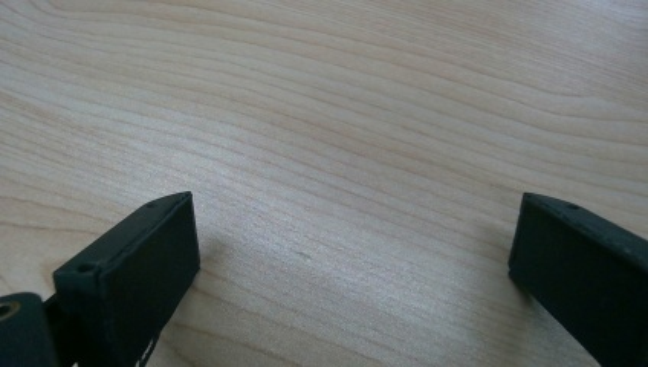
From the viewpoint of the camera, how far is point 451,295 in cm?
9.4

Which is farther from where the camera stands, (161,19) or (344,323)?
(161,19)

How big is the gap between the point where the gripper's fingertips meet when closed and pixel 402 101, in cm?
4.5

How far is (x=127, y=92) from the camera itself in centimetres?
12.8

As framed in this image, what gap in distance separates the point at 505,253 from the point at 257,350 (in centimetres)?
7.7

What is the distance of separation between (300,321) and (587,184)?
102mm

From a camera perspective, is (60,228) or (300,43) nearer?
(60,228)

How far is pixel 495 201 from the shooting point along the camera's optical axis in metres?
0.106

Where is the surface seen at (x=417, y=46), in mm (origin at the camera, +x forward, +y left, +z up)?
(138, -39, 57)

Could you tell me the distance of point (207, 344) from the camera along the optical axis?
8.9 cm

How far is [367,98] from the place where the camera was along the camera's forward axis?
12.6 cm

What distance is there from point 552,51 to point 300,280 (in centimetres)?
13.7

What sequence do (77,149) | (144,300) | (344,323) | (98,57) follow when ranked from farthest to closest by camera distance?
(98,57), (77,149), (344,323), (144,300)

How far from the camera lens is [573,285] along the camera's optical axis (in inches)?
2.67

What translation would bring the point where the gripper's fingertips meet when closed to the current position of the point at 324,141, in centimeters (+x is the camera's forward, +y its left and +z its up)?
(0.5, 0.8, 2.1)

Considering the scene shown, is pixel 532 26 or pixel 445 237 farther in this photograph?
pixel 532 26

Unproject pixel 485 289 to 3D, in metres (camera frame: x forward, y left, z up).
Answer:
(0.095, -0.046, -0.031)

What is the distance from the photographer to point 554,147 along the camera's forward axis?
0.115 meters

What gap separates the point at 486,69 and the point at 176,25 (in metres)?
0.133

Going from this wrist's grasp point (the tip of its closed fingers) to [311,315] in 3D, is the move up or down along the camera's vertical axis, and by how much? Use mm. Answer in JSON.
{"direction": "down", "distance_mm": 30}

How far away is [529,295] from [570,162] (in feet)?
0.165

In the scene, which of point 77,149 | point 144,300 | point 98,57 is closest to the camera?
point 144,300

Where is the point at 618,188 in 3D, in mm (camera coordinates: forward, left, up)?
(108, -96, -2)

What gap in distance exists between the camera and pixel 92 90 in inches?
5.04

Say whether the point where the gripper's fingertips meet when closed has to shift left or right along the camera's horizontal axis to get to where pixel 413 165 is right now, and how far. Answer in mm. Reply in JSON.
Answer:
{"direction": "right", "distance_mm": 22}

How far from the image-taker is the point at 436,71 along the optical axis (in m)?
0.132
